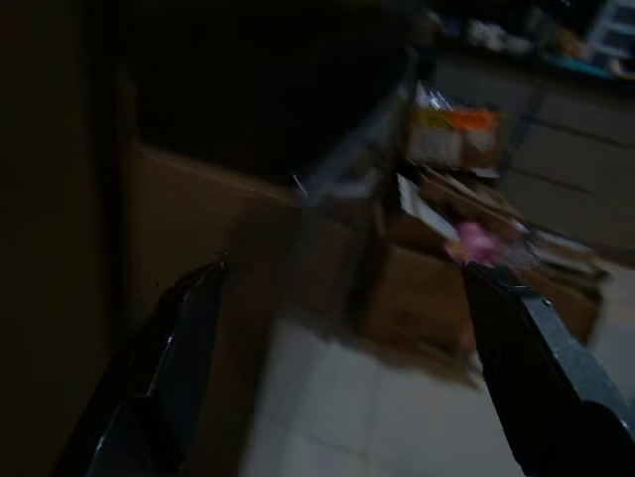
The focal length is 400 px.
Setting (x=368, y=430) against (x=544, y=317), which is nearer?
(x=544, y=317)

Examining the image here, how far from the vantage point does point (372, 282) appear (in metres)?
0.905

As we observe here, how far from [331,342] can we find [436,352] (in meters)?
0.247

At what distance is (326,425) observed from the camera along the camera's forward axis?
0.802 metres

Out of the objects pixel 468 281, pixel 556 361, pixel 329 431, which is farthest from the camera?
pixel 329 431

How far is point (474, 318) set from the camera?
10.5cm

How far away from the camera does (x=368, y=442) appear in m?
0.804

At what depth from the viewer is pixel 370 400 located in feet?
2.813

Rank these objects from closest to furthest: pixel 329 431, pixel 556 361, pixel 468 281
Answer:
pixel 556 361 → pixel 468 281 → pixel 329 431

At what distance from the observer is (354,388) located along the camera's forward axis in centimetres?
87.2

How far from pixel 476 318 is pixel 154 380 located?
77mm

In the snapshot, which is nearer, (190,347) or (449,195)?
(190,347)

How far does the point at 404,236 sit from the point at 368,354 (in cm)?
29.5

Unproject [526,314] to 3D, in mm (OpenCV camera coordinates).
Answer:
(41, 15, 78)

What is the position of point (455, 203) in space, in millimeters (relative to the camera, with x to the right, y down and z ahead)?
(311, -82, 900)

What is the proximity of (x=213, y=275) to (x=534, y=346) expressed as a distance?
74mm

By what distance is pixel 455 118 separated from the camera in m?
0.931

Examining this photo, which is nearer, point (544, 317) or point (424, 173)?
point (544, 317)

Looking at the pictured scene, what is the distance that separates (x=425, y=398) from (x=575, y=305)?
40.2 centimetres

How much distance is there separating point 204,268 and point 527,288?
0.080 m

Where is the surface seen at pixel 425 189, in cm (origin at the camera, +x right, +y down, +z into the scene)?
(24.5, -11.6, 91.9)

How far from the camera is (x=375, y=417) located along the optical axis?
834 millimetres

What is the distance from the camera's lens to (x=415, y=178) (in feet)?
3.140
